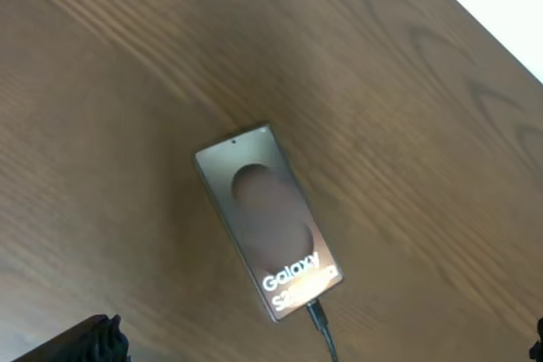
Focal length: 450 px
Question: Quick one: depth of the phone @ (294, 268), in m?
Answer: 0.401 m, roughly.

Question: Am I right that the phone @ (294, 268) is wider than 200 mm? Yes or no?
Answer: no

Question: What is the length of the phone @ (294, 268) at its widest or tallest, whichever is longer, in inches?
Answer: I make the phone @ (294, 268) about 6.3 in.

